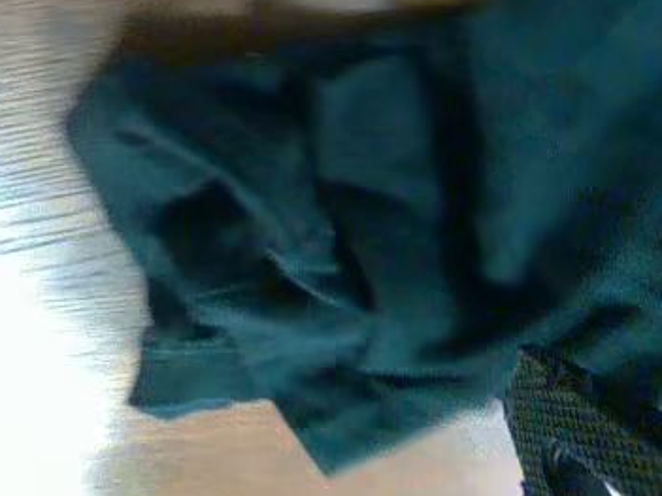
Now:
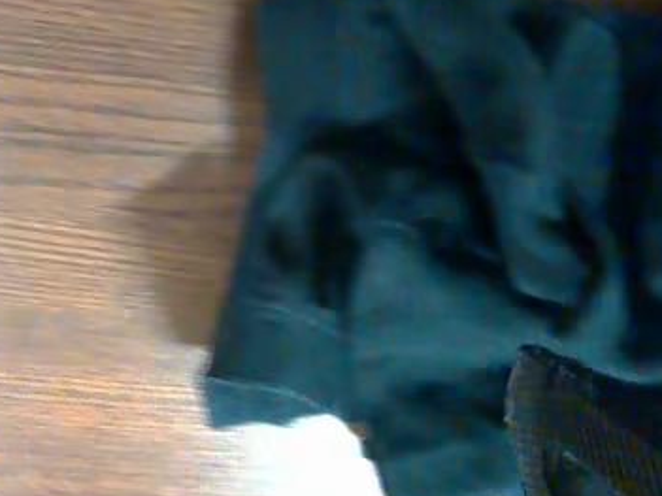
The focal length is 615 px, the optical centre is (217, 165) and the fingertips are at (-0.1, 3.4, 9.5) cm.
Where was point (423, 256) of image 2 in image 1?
[260, 296]
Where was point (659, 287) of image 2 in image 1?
[493, 274]
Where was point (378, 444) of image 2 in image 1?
[290, 419]
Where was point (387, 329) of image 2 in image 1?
[260, 344]
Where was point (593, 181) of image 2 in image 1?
[420, 192]
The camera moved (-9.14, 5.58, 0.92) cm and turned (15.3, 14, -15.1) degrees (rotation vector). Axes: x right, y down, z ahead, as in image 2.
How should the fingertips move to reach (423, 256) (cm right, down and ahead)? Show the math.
In image 1: (260, 296)
Lens distortion: small
With the camera's turn undone = (260, 296) rotated by (-15.3, -14, 15.1) degrees = (42, 473)
Disparity in x = 42 - 423 = -381 px
Pixels from centre = 42 - 217 = -175 px
Depth = (focal length * move right - pixels from centre * move ahead) / disparity = (615 * (-9.14) - (-175) * 0.92) / (-381) = (-5621.1 - (-161)) / (-381) = -5460.1 / (-381) = 14.3 cm
Right of the camera = (x - centre x) * depth / focal length = (423 - 217) * 14.3 / 615 = 4.8 cm
Down from the camera = (y - centre y) * depth / focal length = (256 - 165) * 14.3 / 615 = 2.1 cm
From the fingertips = (right, down, depth) - fingertips = (4.8, 2.1, 14.3) - (-0.1, 3.4, 9.5) = (4.9, -1.3, 4.8) cm
Between the fingers? no
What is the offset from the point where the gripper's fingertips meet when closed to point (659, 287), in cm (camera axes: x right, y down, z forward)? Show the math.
In image 1: (493, 274)
Lens distortion: small
With the camera's turn undone = (493, 274) rotated by (-15.3, -14, 15.1) degrees = (286, 493)
Disparity in x = 286 - 659 = -373 px
Pixels from centre = 286 - 217 = 69 px
Depth = (focal length * move right - pixels from centre * move ahead) / disparity = (615 * (-9.14) - 69 * 0.92) / (-373) = (-5621.1 - 63.48) / (-373) = -5684.58 / (-373) = 15.2 cm
Right of the camera ~ 11.1 cm
Down from the camera ~ 3.1 cm
From the fingertips = (right, down, depth) - fingertips = (11.1, 3.1, 15.2) - (-0.1, 3.4, 9.5) = (11.2, -0.3, 5.7) cm
Between the fingers? no
